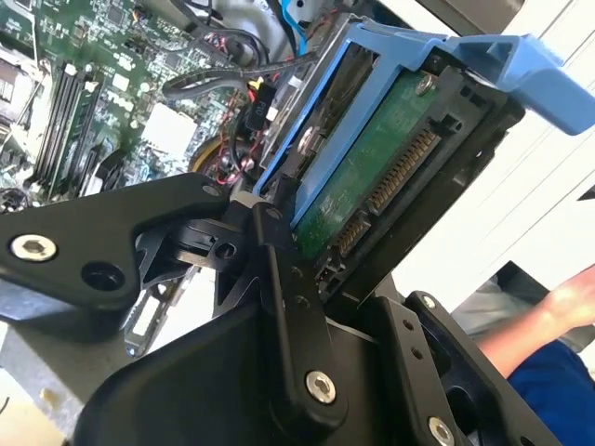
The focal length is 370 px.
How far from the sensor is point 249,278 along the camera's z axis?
0.099 metres

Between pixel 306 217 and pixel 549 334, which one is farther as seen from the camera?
pixel 549 334

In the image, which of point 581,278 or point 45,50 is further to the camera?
point 581,278

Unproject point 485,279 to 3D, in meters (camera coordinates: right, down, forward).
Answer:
(0.262, 0.080, 0.506)

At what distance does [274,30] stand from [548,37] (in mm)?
263

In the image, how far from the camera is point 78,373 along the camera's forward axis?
0.062m

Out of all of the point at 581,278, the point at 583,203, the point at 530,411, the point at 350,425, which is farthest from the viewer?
the point at 581,278

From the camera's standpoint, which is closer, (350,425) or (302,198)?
(350,425)

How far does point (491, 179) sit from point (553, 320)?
15.06 inches

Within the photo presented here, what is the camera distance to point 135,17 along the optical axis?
1.048 ft

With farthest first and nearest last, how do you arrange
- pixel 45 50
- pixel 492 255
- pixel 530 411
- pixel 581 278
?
1. pixel 581 278
2. pixel 492 255
3. pixel 45 50
4. pixel 530 411

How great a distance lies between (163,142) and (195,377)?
35.7cm

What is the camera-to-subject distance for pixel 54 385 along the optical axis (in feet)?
0.198

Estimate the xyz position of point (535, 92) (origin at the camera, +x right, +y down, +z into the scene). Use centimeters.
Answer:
(4.9, -2.7, 7.5)

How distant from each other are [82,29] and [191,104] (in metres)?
0.114

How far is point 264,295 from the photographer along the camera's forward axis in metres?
0.085

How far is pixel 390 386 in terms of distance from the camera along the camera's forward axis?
82mm

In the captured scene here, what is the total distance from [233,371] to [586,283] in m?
0.751

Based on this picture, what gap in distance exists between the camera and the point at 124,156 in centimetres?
39.1

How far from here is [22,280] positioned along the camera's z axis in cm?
6.0

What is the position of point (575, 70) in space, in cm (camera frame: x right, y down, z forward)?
(27.9, -15.1, 36.4)

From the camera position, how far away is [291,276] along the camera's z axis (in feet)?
0.294

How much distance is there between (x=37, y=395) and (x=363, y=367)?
65 mm
